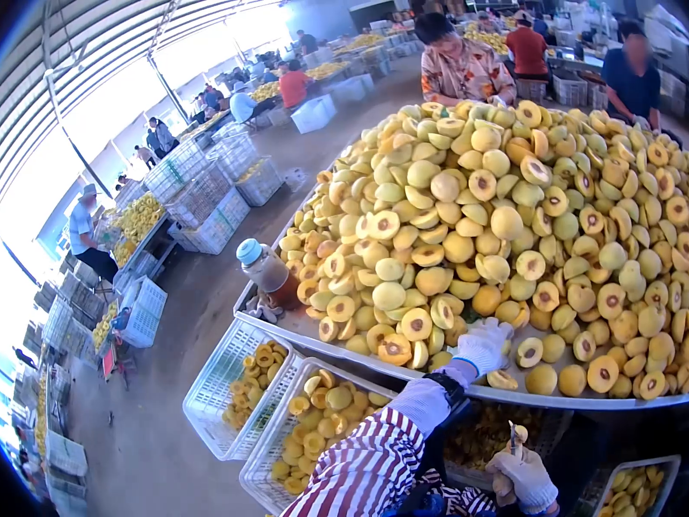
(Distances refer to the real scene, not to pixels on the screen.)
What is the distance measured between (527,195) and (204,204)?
198.5 centimetres

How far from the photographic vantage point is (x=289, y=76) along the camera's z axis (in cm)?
272.2

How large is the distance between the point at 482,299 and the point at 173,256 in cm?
273.9

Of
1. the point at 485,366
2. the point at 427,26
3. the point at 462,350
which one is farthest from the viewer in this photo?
the point at 427,26

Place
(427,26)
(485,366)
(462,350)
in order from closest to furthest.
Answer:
(485,366) → (462,350) → (427,26)

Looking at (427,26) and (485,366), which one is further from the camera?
(427,26)

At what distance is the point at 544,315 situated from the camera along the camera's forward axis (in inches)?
17.62

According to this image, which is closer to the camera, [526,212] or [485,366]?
[485,366]

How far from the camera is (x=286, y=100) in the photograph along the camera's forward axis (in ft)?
9.009

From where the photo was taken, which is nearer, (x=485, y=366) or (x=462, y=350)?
(x=485, y=366)

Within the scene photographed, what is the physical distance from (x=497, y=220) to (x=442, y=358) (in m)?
0.302

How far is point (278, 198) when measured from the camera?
2.200m

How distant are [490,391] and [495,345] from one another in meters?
0.089

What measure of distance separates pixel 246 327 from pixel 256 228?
1.067 metres

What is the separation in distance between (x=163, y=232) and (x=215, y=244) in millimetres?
1104

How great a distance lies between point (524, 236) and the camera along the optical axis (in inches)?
18.75

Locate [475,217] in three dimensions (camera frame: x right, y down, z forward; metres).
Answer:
(0.276, -0.087, 0.507)

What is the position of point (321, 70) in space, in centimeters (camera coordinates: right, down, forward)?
(-42.4, -312.1, 359.7)

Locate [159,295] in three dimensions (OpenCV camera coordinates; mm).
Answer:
(-1552, 312, 1807)

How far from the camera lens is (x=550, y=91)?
1667 millimetres

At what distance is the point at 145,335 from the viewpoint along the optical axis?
1519 millimetres

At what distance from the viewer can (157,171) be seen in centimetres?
159.6

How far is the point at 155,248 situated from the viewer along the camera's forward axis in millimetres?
2388
